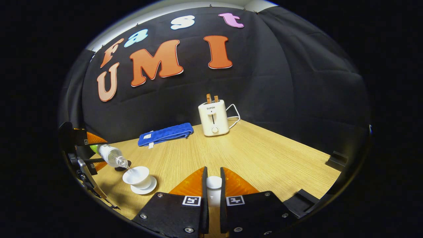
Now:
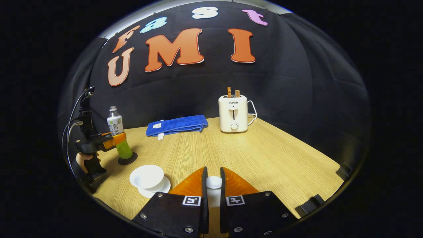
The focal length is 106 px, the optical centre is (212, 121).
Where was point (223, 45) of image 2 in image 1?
[200, 53]
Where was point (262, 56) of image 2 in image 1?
[239, 58]
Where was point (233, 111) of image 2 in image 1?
[212, 115]
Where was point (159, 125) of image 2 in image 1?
[149, 135]
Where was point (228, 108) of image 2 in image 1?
[207, 113]
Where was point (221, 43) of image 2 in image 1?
[198, 52]
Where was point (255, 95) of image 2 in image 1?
[237, 98]
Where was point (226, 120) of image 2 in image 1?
[207, 125]
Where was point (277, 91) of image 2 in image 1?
[257, 91]
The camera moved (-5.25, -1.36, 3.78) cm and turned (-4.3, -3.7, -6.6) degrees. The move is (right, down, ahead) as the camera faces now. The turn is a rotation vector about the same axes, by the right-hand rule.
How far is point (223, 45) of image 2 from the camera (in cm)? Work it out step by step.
Same point in image 1: (200, 53)
Lens distortion: too large to triangulate
Depth ≈ 50.5 cm
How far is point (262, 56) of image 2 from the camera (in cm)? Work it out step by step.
Same point in image 1: (239, 58)
Lens distortion: too large to triangulate
Depth ≈ 53.4 cm
